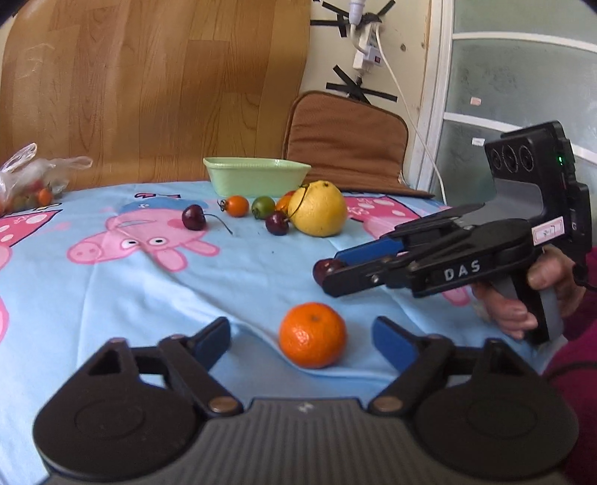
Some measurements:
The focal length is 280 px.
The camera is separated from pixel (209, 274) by 0.215 metres.
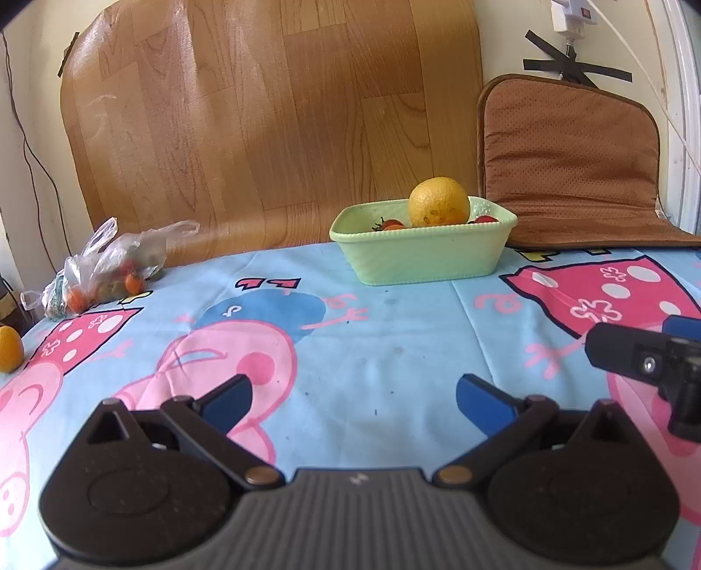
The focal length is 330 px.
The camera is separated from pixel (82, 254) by 0.389 metres.
